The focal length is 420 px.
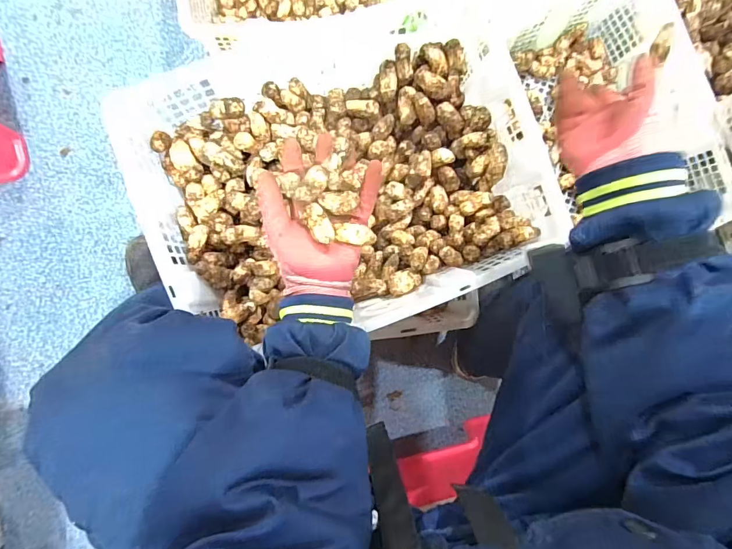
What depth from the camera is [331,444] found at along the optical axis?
31.0cm

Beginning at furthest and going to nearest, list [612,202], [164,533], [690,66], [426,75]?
[690,66]
[426,75]
[612,202]
[164,533]

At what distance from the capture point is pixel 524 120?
1.708ft

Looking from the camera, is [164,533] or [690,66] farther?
[690,66]

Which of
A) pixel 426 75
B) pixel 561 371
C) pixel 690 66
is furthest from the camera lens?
pixel 690 66

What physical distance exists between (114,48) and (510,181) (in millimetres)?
758

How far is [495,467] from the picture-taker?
1.414 ft

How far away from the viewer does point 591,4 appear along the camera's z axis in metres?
0.763

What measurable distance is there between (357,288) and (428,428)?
377 mm

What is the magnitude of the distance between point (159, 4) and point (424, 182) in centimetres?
63.6

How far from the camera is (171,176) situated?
1.784 ft

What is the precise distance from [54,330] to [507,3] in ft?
3.297

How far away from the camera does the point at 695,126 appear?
0.731 metres

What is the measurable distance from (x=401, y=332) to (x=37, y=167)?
2.377 ft

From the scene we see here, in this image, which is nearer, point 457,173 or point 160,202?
point 160,202

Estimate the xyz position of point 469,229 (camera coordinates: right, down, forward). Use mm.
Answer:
(144, -62, 578)

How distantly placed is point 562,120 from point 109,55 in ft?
2.664

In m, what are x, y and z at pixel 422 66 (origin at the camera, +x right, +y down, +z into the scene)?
(0.078, -0.290, 0.583)

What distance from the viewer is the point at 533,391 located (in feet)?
1.428

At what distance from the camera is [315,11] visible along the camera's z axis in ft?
2.518

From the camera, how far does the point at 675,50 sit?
0.731m

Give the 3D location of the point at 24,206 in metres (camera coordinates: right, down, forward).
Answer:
(-0.622, -0.123, 0.759)

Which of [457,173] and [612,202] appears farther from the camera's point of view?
[457,173]
